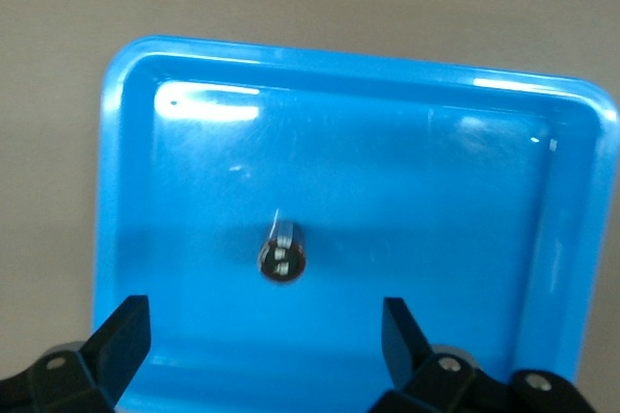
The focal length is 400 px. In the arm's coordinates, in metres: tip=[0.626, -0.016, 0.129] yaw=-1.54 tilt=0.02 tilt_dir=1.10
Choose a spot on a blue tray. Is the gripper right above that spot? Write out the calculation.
Blue tray: at (537, 257)
Spot straight below the gripper: (276, 258)
Offset right in the picture ~ 0.188 m
Offset up in the picture ~ -0.018 m
Picture right, in the arm's axes = (cos(yaw), sin(yaw)) = (cos(-1.54), sin(-1.54)) = (0.031, -1.000)
Picture up, in the arm's axes = (-sin(yaw), cos(yaw)) = (1.000, 0.031)
Move = offset right * picture right + offset up * picture up = 0.188 * (0.031, -1.000) + (-0.018) * (1.000, 0.031) = (-0.012, -0.189) m
New position = tip + move = (0.626, -0.016) + (-0.012, -0.189) = (0.614, -0.205) m
Length of the move = sqrt((-0.012)**2 + (-0.189)**2) = 0.189 m
Lined up (within 0.02 m)? 0.189 >= 0.02, so no
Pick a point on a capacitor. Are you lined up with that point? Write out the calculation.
Capacitor: at (282, 255)
Spot straight below the gripper: (276, 258)
Offset right in the picture ~ 0.004 m
Offset up in the picture ~ 0.001 m
Picture right, in the arm's axes = (cos(yaw), sin(yaw)) = (cos(-1.54), sin(-1.54)) = (0.031, -1.000)
Picture up, in the arm's axes = (-sin(yaw), cos(yaw)) = (1.000, 0.031)
Move = offset right * picture right + offset up * picture up = 0.004 * (0.031, -1.000) + 0.001 * (1.000, 0.031) = (0.001, -0.004) m
New position = tip + move = (0.626, -0.016) + (0.001, -0.004) = (0.627, -0.020) m
Length of the move = sqrt(0.001**2 + (-0.004)**2) = 0.004 m
Lined up (within 0.02 m)? 0.004 < 0.02, so yes
